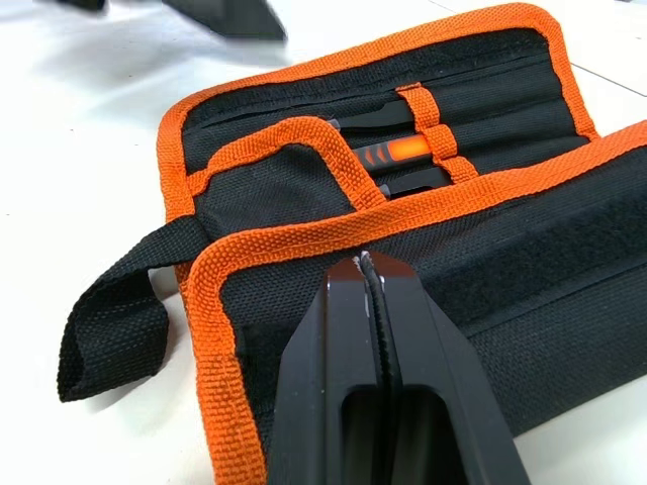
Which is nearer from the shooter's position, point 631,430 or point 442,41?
point 631,430

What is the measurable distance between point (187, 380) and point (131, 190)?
74 mm

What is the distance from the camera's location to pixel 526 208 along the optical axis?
0.124 meters

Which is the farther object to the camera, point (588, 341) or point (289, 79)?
point (289, 79)

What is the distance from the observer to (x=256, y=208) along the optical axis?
0.129 meters

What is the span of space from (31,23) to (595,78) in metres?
0.288

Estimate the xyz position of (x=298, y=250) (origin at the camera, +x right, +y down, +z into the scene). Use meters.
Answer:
(-0.007, 0.003, 0.114)

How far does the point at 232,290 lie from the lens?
10.9cm

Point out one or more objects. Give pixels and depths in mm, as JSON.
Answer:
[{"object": "black strap", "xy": [114, 318], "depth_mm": 106}]

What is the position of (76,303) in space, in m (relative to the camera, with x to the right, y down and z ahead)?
(-0.067, 0.017, 0.106)

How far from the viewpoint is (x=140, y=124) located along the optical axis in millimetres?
159

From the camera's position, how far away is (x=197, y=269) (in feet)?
0.358

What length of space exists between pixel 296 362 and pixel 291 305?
42 millimetres

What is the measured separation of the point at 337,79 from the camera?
0.168 metres

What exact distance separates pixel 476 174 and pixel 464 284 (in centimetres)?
5.3

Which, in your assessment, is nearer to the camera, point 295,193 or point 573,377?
point 573,377

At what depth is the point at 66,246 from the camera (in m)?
0.123

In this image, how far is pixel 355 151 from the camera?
14.3 cm
